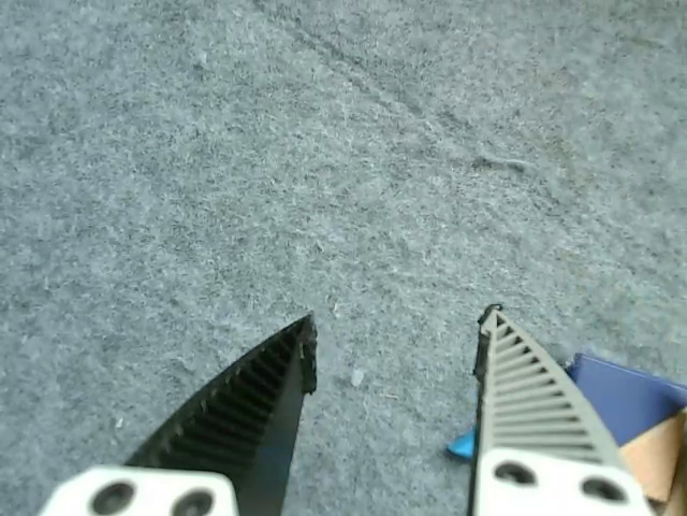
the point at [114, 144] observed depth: 18 centimeters
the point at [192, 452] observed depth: 8 centimeters
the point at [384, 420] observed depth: 17 centimeters
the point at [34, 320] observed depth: 17 centimeters
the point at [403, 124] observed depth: 19 centimeters
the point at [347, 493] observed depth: 17 centimeters
